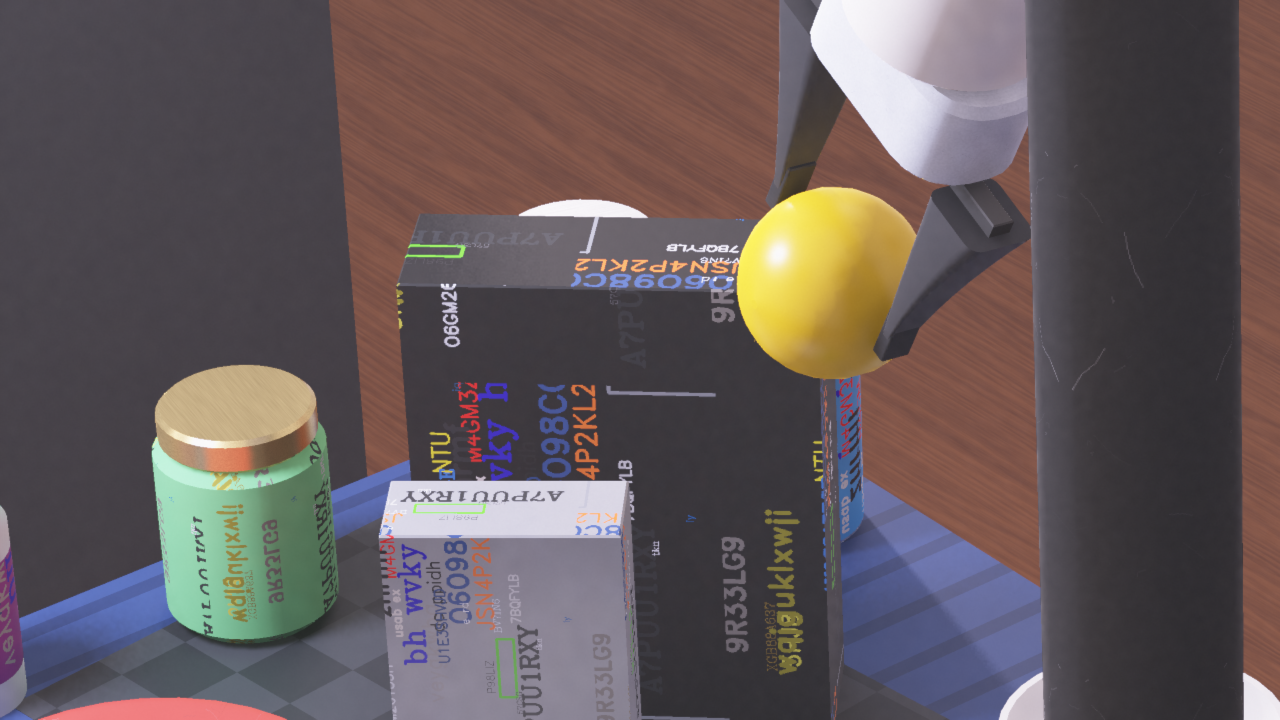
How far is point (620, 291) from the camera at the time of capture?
207.1cm

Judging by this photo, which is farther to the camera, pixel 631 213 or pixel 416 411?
pixel 631 213

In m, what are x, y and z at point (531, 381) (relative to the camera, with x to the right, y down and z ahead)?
(-0.042, 0.008, 2.096)

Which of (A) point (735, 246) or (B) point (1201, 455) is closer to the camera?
(B) point (1201, 455)

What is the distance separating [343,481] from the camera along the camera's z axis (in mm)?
2736

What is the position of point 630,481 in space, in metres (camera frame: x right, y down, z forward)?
(-0.004, 0.047, 2.113)

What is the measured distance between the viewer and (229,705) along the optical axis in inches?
85.61

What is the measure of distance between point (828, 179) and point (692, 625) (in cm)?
244.4

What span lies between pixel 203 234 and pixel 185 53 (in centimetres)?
9.7

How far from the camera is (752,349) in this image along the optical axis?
2.077 metres

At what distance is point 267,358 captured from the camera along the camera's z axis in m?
2.675

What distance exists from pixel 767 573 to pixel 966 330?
2.223 meters

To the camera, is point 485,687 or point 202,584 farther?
point 202,584

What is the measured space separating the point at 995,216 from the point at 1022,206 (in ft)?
8.915

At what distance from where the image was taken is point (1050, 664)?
5.199ft

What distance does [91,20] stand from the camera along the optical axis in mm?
2532

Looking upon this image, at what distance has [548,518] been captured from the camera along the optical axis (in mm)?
1961
